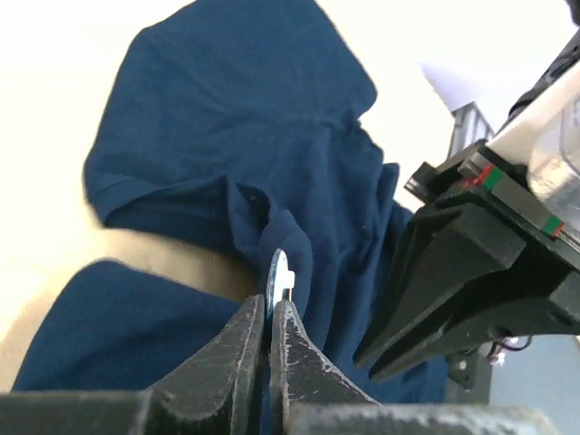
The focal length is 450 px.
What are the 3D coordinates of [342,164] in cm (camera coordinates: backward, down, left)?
(-41.8, -4.8, -4.8)

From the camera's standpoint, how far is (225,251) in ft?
1.03

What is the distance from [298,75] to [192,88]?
4.70 inches

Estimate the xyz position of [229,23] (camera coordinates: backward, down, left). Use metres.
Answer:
(-0.374, -0.158, 0.049)

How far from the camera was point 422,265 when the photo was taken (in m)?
0.18

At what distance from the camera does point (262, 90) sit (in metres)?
0.38

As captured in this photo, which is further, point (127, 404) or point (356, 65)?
point (356, 65)

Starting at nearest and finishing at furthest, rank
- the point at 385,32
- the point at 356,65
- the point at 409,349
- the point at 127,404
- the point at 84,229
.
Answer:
the point at 127,404, the point at 409,349, the point at 84,229, the point at 356,65, the point at 385,32

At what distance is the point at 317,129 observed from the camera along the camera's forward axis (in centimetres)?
40.1

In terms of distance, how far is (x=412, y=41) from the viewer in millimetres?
615

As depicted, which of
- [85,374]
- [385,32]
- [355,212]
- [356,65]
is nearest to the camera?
[85,374]

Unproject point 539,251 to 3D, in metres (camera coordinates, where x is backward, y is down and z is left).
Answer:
(-0.147, 0.011, -0.082)

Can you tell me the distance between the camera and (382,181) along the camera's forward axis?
1.409ft

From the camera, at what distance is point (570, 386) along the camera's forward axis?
65.2 cm

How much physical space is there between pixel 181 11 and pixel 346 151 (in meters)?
0.18

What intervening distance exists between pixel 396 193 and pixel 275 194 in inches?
7.17

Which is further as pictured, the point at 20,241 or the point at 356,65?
the point at 356,65

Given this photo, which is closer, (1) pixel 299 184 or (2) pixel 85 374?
(2) pixel 85 374

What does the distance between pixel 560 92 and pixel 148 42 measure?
0.27 meters

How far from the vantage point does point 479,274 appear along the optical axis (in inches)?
6.27

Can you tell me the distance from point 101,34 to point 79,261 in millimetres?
151

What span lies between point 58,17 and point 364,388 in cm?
34.0

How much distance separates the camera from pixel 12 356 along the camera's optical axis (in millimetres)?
221
